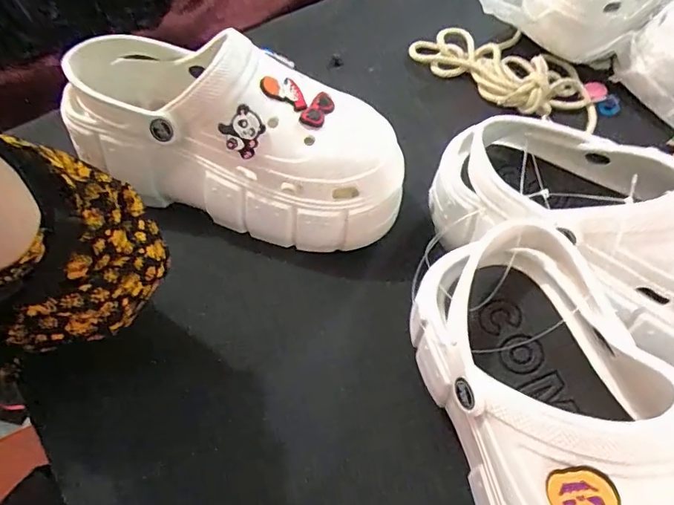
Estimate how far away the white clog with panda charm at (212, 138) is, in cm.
35.3
